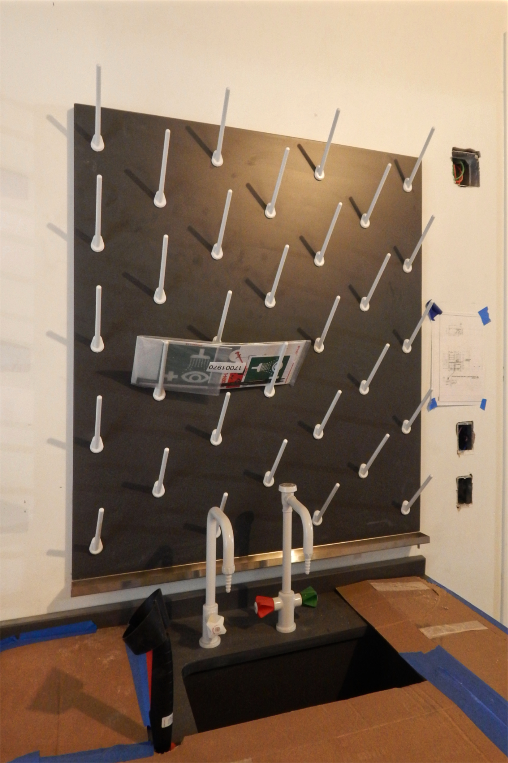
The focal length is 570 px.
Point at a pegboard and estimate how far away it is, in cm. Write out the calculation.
Location: (248, 322)
Endpoints: (236, 555), (244, 131)
Apparent size = sqrt((244 - 236)^2 + (555 - 131)^2) = 424 px
Physical size ≈ 94.4 cm
Distance from the camera = focal length * physical size / apparent size = 570 * 94.4 / 424 = 126.9 cm
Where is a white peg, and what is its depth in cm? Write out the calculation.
Location: (97, 134)
Endpoints: (97, 63), (97, 150)
Apparent size = 150 - 63 = 87 px
Physical size ≈ 17.4 cm
Distance from the camera = focal length * physical size / apparent size = 570 * 17.4 / 87 = 114.0 cm
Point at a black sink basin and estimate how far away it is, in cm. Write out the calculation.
Location: (291, 670)
Endpoints: (188, 691), (394, 650)
Apparent size = sqrt((394 - 188)^2 + (691 - 650)^2) = 210 px
Physical size ≈ 45.0 cm
Distance from the camera = focal length * physical size / apparent size = 570 * 45.0 / 210 = 122.1 cm
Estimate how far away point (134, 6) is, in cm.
118.5
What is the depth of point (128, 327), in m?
1.200
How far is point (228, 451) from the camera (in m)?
1.291
